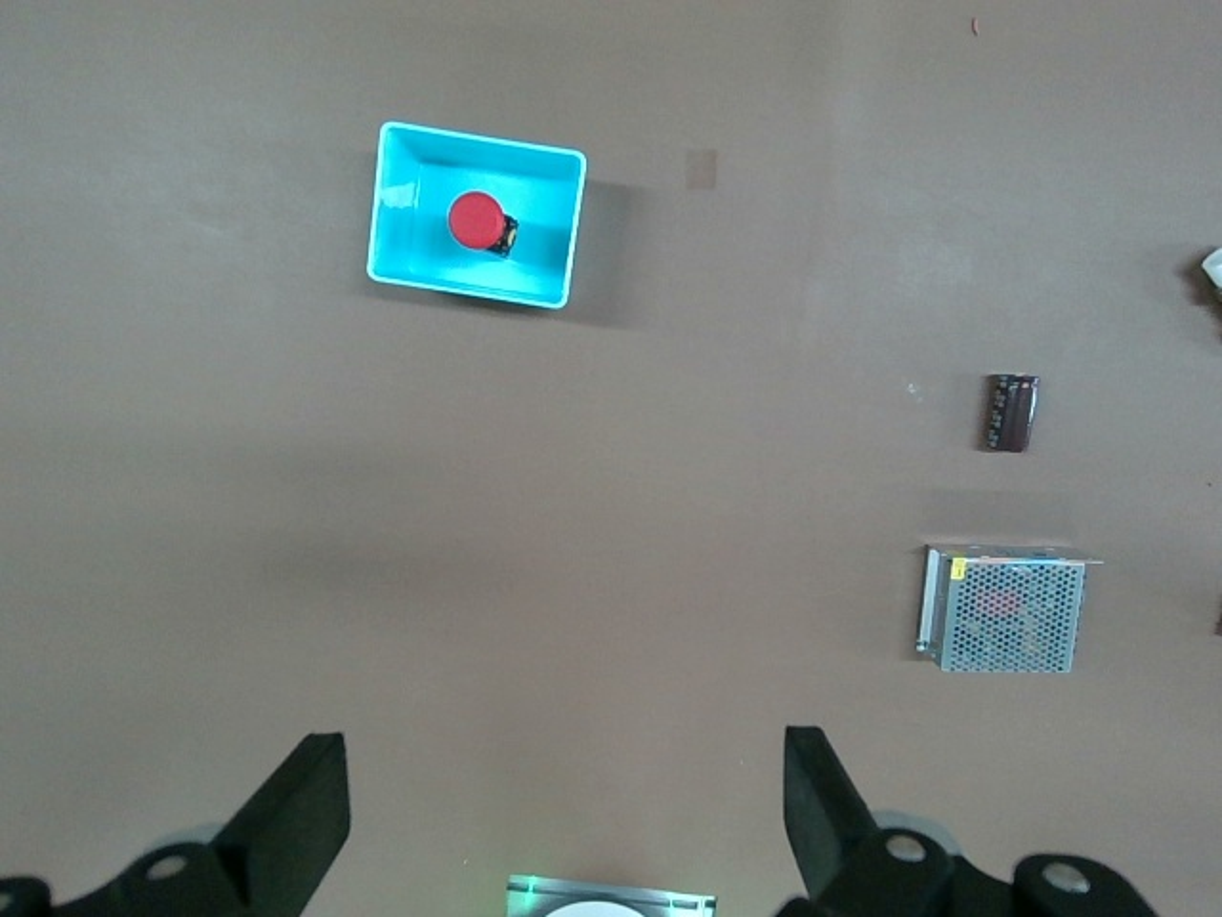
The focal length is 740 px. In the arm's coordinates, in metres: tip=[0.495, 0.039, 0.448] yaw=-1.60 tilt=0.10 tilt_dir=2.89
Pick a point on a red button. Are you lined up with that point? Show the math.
Red button: pixel (478, 218)
Spot straight below the gripper: (617, 438)
Error right in the picture: about -0.091 m
Error up in the picture: about 0.166 m
Picture right, in the arm's axes = (cos(yaw), sin(yaw)) = (cos(-1.60), sin(-1.60)) = (-0.029, -1.000)
Picture up, in the arm's axes = (-sin(yaw), cos(yaw)) = (1.000, -0.029)
Move = error right * picture right + error up * picture up = -0.091 * (-0.029, -1.000) + 0.166 * (1.000, -0.029) = (0.169, 0.086) m
New position = tip + move = (0.495, 0.039) + (0.169, 0.086) = (0.664, 0.125) m
Distance to move = sqrt(0.169^2 + 0.086^2) = 0.190 m
Lined up (within 0.02 m)? 0.190 >= 0.02, so no
